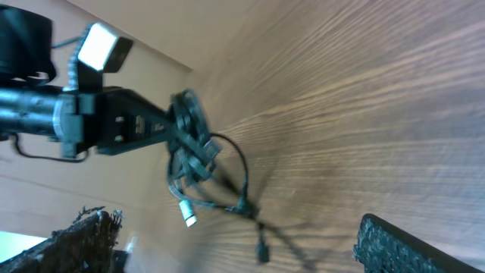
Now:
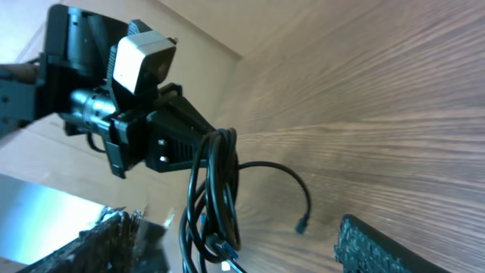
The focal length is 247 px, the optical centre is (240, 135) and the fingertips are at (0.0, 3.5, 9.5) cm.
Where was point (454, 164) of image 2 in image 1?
[363, 116]
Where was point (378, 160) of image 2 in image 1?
[309, 130]
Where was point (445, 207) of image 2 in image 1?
[360, 153]
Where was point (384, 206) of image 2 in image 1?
[317, 167]
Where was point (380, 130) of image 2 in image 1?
[308, 105]
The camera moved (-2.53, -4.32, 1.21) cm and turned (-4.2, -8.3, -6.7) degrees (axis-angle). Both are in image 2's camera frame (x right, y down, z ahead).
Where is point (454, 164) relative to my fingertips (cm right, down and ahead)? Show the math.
In image 1: (363, 116)
Lens distortion: small
Corrected for the turn = (363, 116) rotated by (4.2, 8.3, 6.7) degrees = (415, 113)
Disparity in y = 113 - 164 = -51 px
Pixels from centre = 113 - 135 = -22 px
Depth = (focal length * move down - pixels from centre * move ahead) / disparity = (247 * (-4.32) - (-22) * 1.21) / (-51) = (-1067.04 - (-26.62)) / (-51) = -1040.42 / (-51) = 20.4 cm
Right of the camera ~ 17.9 cm
Down from the camera ~ 2.4 cm
Offset = (right, down, depth) - fingertips = (17.9, 2.4, 20.4) - (0.0, 3.5, 9.5) = (17.9, -1.1, 10.9) cm
Between the fingers? no
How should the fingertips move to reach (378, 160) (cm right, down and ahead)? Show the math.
In image 1: (309, 130)
Lens distortion: small
Corrected for the turn = (309, 130) rotated by (4.2, 8.3, 6.7) degrees = (351, 122)
Disparity in y = 122 - 160 = -38 px
Pixels from centre = 122 - 135 = -13 px
Depth = (focal length * move down - pixels from centre * move ahead) / disparity = (247 * (-4.32) - (-13) * 1.21) / (-38) = (-1067.04 - (-15.73)) / (-38) = -1051.31 / (-38) = 27.7 cm
Right of the camera ~ 15.7 cm
Down from the camera ~ 2.8 cm
Offset = (right, down, depth) - fingertips = (15.7, 2.8, 27.7) - (0.0, 3.5, 9.5) = (15.7, -0.7, 18.2) cm
Between the fingers? no
